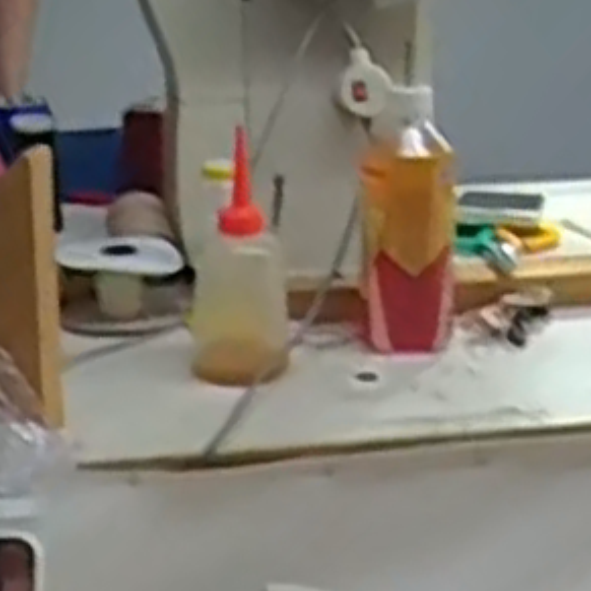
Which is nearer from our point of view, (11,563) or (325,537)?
(11,563)

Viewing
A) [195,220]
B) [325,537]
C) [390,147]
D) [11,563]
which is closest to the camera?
[11,563]

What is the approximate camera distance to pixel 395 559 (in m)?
0.852

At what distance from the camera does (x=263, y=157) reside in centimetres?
103.8

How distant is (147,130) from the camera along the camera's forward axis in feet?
3.980

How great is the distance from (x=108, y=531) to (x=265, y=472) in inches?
3.88

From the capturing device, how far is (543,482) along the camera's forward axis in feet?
2.868

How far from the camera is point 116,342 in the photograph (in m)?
0.979

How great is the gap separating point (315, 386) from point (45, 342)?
0.198 metres

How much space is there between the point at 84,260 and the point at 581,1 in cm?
54.1

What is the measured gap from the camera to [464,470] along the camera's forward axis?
869 mm

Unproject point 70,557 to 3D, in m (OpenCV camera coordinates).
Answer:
(-0.131, 0.152, 0.811)

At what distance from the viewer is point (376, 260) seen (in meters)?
0.960

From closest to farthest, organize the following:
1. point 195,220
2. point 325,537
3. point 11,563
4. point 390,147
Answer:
point 11,563, point 325,537, point 390,147, point 195,220

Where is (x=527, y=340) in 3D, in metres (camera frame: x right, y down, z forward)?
(0.167, 0.032, 0.999)

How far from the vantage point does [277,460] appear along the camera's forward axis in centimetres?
83.8

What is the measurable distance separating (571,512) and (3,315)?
1.224 ft

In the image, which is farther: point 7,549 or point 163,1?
point 163,1

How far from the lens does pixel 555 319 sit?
1.017 meters

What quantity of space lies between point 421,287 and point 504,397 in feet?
0.308

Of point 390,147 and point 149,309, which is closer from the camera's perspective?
point 390,147

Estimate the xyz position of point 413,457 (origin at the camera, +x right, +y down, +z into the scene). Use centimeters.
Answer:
(7.3, 10.0, 86.2)

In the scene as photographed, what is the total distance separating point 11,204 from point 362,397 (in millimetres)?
270
